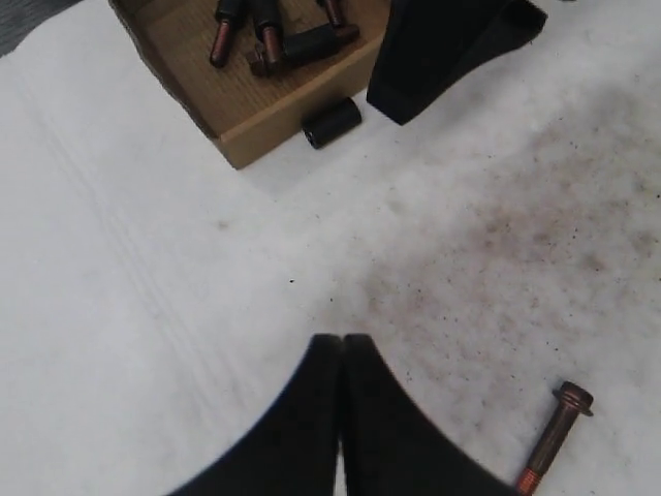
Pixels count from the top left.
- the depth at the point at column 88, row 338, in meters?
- approximately 0.292 meters
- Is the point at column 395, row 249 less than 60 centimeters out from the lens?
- yes
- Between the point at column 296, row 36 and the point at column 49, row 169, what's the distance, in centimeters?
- approximately 17.8 centimeters
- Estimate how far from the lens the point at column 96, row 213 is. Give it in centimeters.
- approximately 31.5 centimeters
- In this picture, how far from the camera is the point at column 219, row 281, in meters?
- approximately 0.298 meters
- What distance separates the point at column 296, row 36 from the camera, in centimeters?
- approximately 32.7 centimeters
